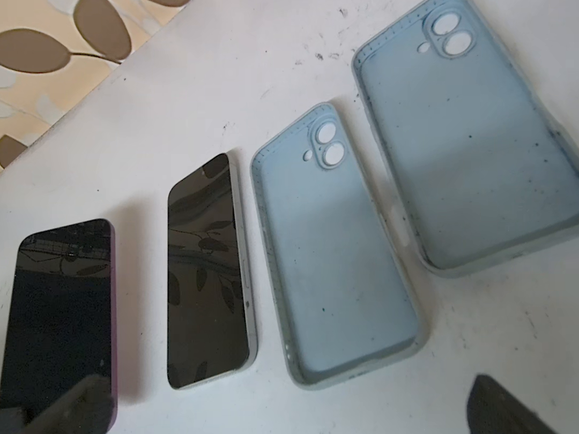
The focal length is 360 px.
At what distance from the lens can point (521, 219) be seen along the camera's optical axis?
155mm

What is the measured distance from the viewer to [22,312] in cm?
26.7

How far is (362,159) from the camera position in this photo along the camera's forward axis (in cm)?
21.6

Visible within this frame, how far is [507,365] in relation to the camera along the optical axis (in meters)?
0.147

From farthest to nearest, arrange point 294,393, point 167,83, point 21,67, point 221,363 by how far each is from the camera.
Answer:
point 21,67
point 167,83
point 221,363
point 294,393

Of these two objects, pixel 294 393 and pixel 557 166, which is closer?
pixel 557 166

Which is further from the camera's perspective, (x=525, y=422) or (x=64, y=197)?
(x=64, y=197)

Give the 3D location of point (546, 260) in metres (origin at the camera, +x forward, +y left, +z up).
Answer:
(0.150, -0.105, -0.016)

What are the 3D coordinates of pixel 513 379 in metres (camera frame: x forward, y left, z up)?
(0.145, -0.087, -0.058)

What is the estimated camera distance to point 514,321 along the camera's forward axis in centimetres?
15.0

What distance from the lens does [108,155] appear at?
41.9 centimetres

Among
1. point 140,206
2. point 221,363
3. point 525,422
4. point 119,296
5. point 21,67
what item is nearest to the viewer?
point 525,422

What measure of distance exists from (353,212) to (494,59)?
0.342ft

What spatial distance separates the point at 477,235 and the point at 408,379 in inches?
2.66

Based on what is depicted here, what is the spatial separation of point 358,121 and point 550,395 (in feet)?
0.514

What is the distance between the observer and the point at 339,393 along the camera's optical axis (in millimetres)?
181

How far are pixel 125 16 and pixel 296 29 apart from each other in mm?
314

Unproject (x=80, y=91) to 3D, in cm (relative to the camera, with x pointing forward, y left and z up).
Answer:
(56.9, 33.9, 19.2)

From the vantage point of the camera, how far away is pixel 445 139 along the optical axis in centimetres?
18.5

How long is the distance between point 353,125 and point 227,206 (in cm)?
10.1

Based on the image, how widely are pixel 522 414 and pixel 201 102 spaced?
326 mm

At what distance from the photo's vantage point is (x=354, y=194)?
8.25 inches

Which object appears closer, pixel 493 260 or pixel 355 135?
pixel 493 260
